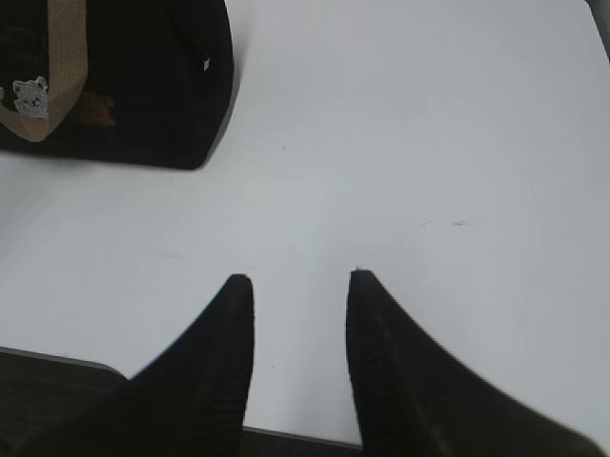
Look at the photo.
1. lateral offset of the bag near (163, 86) from the gripper fingers?
a. 10.4cm left
b. 10.4cm right
a.
2. Homework: in the wrist camera image, how far above or below the gripper axis is the bag near (163, 86)? I need it in centimetres.
1.0cm up
3. the depth at the bag near (163, 86)?
a. 37.0cm
b. 17.0cm
c. 25.1cm
d. 54.6cm
a.
